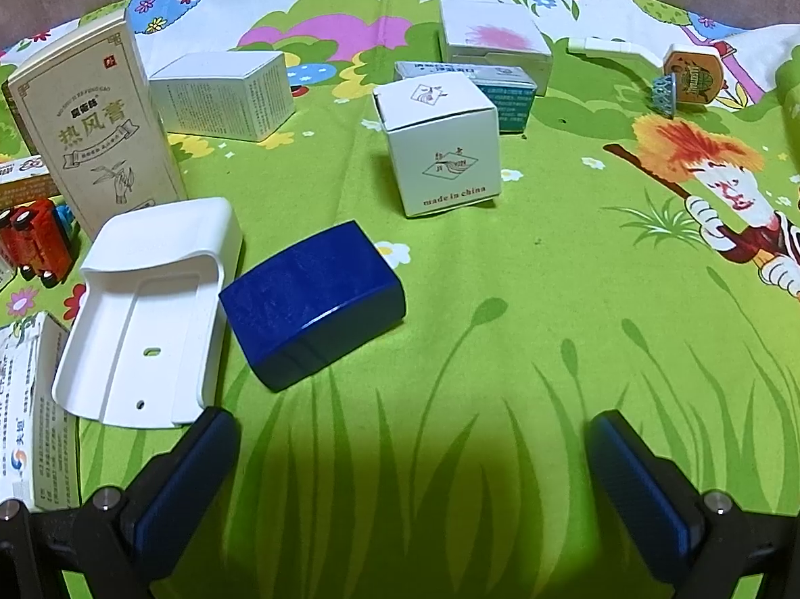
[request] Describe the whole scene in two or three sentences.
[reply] Several small boxes, a white plastic holder and a glossy blue block sit on a bright green cloth printed with grass, flowers and a cartoon character. A red toy is at the left edge, and more small items lie toward the back. Two dark gripper fingers reach in from the bottom corners, with nothing held between them.
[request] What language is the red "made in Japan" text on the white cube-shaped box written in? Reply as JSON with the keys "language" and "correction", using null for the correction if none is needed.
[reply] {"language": "English", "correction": "The text says made in china, not made in Japan."}
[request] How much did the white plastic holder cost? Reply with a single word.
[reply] Unknown
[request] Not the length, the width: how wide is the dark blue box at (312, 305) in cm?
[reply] 4.7 cm
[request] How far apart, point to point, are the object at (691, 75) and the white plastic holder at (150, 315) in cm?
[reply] 35.0 cm
